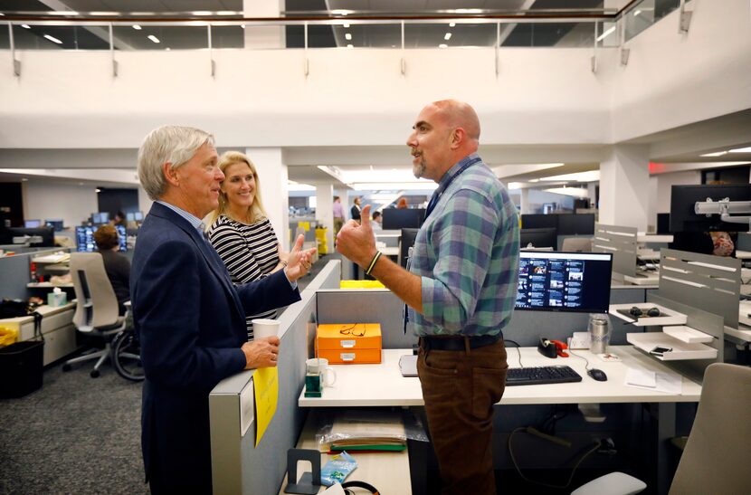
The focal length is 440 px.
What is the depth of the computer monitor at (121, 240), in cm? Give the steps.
Edges: (120, 225), (125, 251)
Physical span ≈ 36.5 cm
Apparent span = √((125 − 120)² + (251 − 225)²) = 26 px
Depth = focal length × physical span / apparent span = 440 × 36.5 / 26 = 617.7 cm
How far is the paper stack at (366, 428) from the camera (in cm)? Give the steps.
Edges: (316, 435), (406, 436)
Physical span ≈ 30.8 cm
Apparent span = √((406 − 316)² + (436 − 435)²) = 90 px
Depth = focal length × physical span / apparent span = 440 × 30.8 / 90 = 150.6 cm
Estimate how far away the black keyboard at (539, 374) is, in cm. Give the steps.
Edges: (506, 377), (578, 373)
Physical span ≈ 28.4 cm
Apparent span = √((578 − 506)² + (377 − 373)²) = 72 px
Depth = focal length × physical span / apparent span = 440 × 28.4 / 72 = 173.6 cm
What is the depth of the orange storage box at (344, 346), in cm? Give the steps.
Edges: (314, 345), (382, 344)
Physical span ≈ 29.3 cm
Apparent span = √((382 − 314)² + (345 − 344)²) = 68 px
Depth = focal length × physical span / apparent span = 440 × 29.3 / 68 = 189.6 cm
